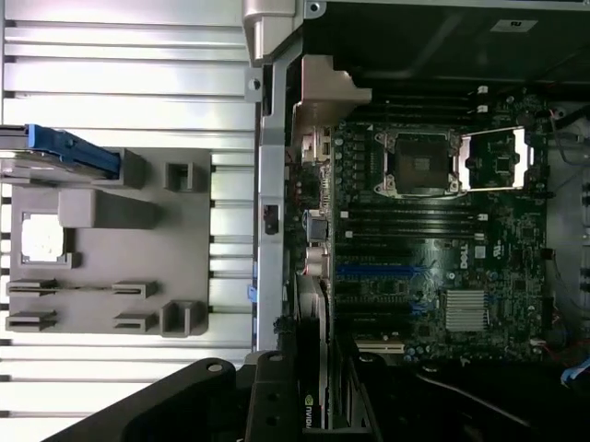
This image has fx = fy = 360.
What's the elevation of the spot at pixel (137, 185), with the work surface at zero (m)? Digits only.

0.018

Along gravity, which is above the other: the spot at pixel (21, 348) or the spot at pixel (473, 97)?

spot at pixel (473, 97)

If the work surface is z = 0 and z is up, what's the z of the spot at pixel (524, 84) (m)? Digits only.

0.016

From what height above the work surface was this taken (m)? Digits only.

0.407

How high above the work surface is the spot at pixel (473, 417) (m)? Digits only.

0.320

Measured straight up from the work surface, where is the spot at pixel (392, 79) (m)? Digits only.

0.017

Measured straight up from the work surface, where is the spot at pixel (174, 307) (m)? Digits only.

0.023

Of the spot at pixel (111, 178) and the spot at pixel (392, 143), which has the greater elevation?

spot at pixel (111, 178)

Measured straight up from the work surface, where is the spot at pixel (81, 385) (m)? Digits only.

0.000

